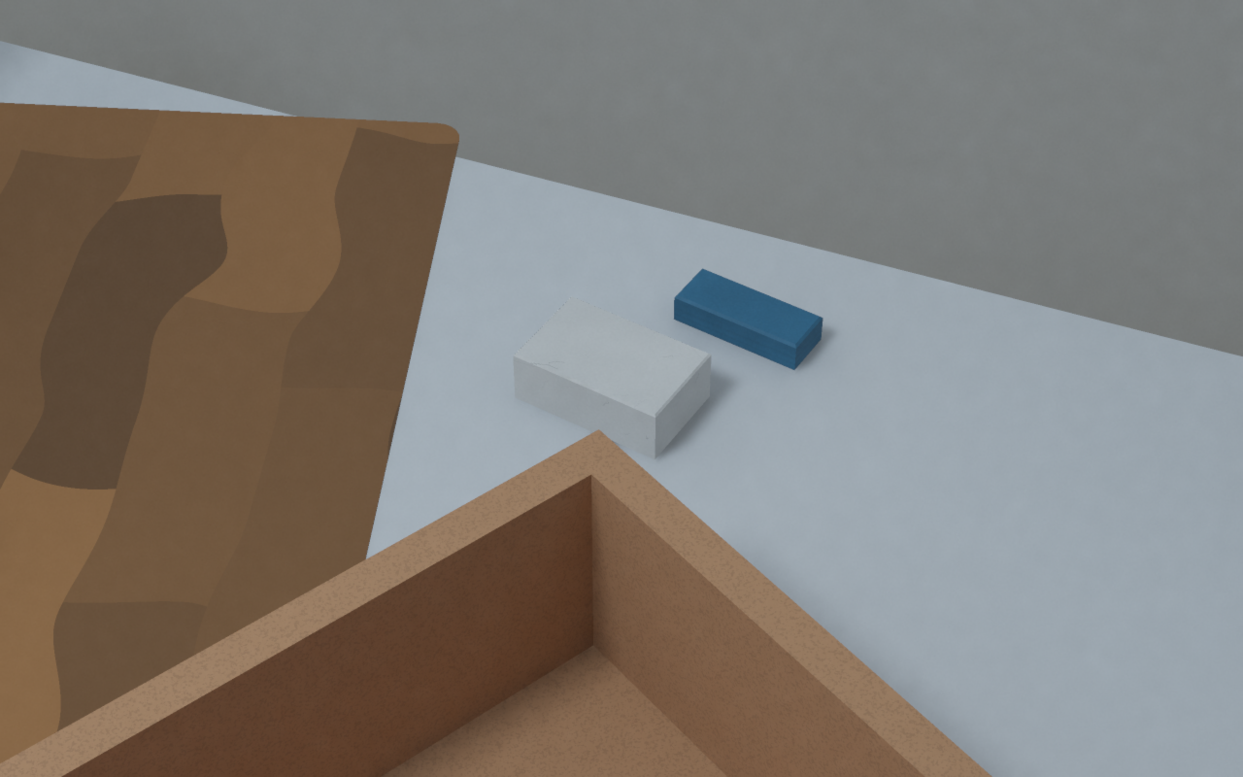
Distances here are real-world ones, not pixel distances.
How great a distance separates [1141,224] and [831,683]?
514 millimetres

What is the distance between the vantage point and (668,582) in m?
0.545

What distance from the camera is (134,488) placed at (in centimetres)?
65.4

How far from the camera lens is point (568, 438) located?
2.201 feet

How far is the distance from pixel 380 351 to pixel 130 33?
504mm

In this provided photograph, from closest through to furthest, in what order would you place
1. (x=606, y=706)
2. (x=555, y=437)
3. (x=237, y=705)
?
(x=237, y=705) → (x=606, y=706) → (x=555, y=437)

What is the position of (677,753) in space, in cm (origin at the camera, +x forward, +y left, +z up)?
(57.5, -1.6, -10.2)

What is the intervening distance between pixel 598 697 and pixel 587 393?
0.113 meters

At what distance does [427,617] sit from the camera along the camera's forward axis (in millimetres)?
541

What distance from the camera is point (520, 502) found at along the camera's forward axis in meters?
0.546

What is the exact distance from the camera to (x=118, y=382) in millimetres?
689

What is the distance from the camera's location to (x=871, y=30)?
94.4 cm

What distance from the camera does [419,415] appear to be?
679 mm

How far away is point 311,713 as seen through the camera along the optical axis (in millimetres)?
532

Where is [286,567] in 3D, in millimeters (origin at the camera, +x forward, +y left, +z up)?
(629, 103, -55)

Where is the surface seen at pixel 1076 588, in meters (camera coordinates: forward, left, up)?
(0.624, -0.139, -0.061)

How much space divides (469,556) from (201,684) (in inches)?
3.08

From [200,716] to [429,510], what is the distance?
15.6 centimetres

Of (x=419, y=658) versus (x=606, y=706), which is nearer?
(x=419, y=658)

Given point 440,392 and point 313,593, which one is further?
point 440,392

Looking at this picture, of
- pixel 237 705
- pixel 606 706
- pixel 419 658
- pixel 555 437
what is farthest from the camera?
pixel 555 437

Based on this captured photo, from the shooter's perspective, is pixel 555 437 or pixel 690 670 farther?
pixel 555 437

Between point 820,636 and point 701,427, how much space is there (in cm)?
17.1
